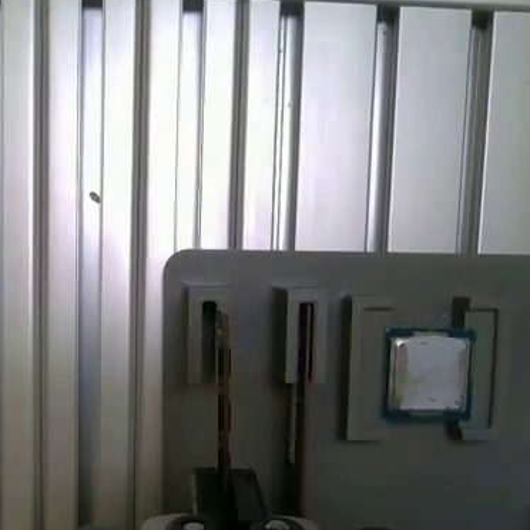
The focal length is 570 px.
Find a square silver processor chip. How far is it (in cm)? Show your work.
Location: (429, 362)
Edges: (427, 413), (431, 332)
Span in pixels = sqrt((431 - 427)^2 + (413 - 332)^2) = 81 px
Physical span: about 3.2 cm
Depth = focal length * physical span / span in pixels = 570 * 3.2 / 81 = 22.5 cm
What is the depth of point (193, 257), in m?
0.222
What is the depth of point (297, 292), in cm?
20.5
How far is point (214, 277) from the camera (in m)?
0.222
